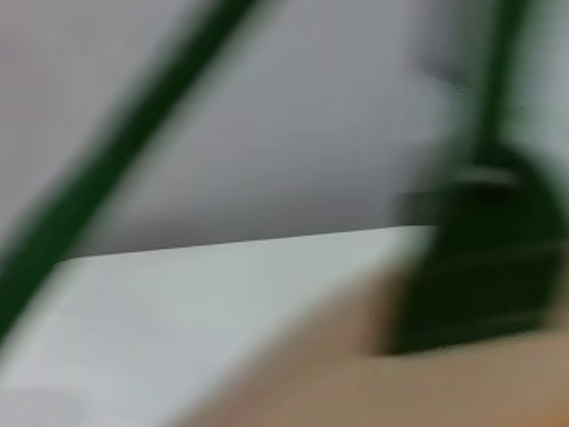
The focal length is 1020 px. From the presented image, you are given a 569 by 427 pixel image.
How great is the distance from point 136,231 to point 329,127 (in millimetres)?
158

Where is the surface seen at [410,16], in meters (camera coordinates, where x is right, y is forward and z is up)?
(0.087, 0.730, 0.137)

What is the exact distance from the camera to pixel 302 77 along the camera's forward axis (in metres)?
0.722

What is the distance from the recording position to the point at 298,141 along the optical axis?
74.3cm

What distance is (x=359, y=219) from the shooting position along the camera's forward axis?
786 mm

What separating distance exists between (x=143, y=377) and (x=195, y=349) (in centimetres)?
4.1

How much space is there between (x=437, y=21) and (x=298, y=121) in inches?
4.83

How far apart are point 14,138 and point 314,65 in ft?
0.696

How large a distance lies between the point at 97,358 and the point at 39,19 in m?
0.230

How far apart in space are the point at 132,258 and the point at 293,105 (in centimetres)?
15.7

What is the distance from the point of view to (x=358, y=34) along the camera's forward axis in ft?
2.372

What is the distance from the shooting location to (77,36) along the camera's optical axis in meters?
0.669

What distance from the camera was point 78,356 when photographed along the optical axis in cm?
57.7

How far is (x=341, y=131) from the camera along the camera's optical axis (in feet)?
2.463

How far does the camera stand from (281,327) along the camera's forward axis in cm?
60.9

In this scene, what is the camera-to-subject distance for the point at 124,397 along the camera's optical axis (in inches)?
21.13

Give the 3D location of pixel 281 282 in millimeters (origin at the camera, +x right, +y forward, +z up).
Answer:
(-2, 670, -45)

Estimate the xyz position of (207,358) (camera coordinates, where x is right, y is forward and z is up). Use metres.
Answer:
(-0.044, 0.576, -0.082)
